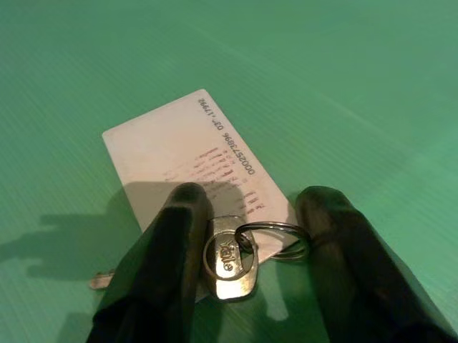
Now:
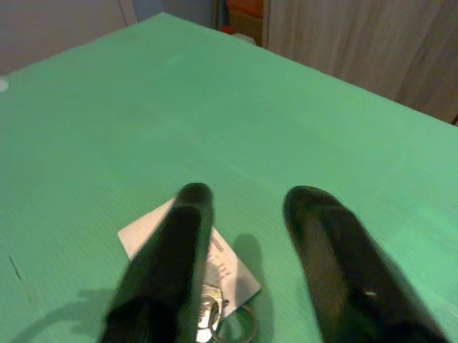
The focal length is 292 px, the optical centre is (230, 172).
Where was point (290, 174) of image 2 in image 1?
[322, 55]
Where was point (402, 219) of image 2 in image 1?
out of view
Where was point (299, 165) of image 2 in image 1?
[335, 44]
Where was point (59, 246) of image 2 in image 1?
out of view
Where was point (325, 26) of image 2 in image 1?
out of view
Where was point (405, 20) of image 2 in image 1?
out of view
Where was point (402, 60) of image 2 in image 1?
out of view
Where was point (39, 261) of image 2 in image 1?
out of view
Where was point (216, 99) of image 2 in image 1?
out of view
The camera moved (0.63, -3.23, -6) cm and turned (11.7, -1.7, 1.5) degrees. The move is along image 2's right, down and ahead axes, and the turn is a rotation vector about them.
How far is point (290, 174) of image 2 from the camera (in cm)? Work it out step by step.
Same point in image 1: (322, 55)
Lens distortion: small
Without the rotation = (322, 55) rotated by (-11.7, 1.7, -1.5) degrees = (324, 117)
Shift in y = 117 - 174 = -57 px
Pixels from centre = 117 - 172 = -55 px
Depth = (focal length * move down - pixels from centre * move ahead) / shift = (292 * (-3.23) - (-55) * (-6)) / (-57) = (-943.16 - 330) / (-57) = -1273.16 / (-57) = 22.3 cm
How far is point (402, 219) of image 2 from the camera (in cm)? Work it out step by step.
Same point in image 1: out of view, so can't triangulate
Depth ≈ 19.3 cm
